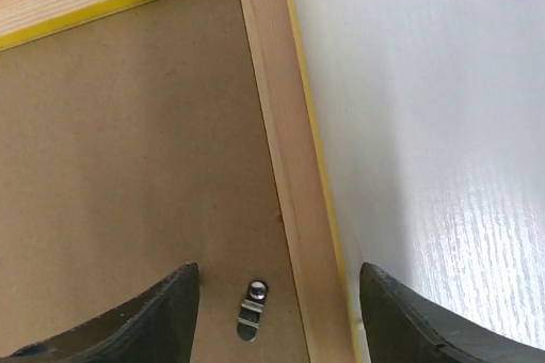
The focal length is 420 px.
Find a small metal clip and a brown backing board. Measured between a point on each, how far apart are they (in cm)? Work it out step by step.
Small metal clip: at (256, 295), depth ≈ 16.4 cm
Brown backing board: at (111, 166), depth ≈ 18.0 cm
Gap in the image plane ≈ 8.2 cm
Depth gap = 18.0 − 16.4 = 1.6 cm
Total distance = √(gap in the image plane² + depth gap²) = √(8.2² + 1.6²) = 8.4 cm
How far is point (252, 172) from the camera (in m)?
0.163
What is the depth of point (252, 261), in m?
0.164
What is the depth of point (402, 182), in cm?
16.0
